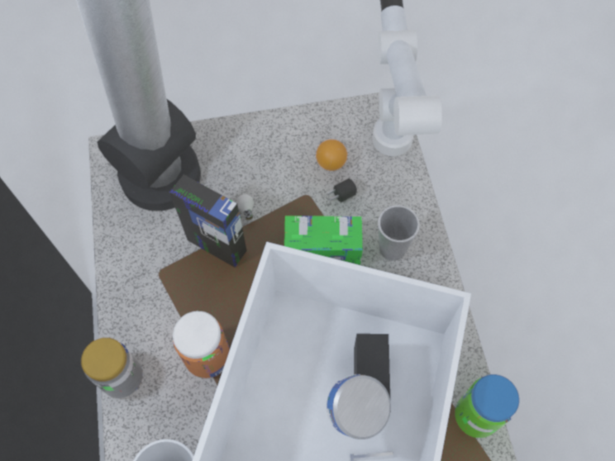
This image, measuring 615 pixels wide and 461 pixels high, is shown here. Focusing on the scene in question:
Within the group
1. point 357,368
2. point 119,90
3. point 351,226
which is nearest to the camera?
point 119,90

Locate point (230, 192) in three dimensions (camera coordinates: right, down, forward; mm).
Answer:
(-138, -69, 1235)

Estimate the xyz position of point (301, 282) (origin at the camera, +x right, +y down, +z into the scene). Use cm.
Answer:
(-1.0, 8.1, 108.2)

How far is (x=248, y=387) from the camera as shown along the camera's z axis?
1.07m

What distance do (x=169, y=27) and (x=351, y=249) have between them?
1.56 meters

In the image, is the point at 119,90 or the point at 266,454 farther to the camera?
the point at 266,454

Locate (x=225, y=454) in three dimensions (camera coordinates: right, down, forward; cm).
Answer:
(-12.3, 33.5, 103.1)

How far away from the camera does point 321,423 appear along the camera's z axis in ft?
3.45

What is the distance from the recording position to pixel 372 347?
101.9 cm

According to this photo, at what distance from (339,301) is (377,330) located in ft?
0.26

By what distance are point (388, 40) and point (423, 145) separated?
102.0 centimetres

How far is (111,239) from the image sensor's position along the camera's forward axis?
1.20 m

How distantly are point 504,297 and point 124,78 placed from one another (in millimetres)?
1351

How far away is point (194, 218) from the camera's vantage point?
107.3 cm

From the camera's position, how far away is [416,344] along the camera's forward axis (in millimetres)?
1104

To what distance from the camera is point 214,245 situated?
1131 mm

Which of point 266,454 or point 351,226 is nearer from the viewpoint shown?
point 266,454

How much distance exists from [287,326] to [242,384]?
0.12 m

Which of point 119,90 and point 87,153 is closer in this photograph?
point 119,90

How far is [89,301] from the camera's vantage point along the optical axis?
1.90 metres

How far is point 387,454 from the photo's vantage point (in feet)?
3.35

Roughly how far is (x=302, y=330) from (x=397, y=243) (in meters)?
0.21

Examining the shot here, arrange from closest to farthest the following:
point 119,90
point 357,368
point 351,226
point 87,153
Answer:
point 119,90
point 357,368
point 351,226
point 87,153
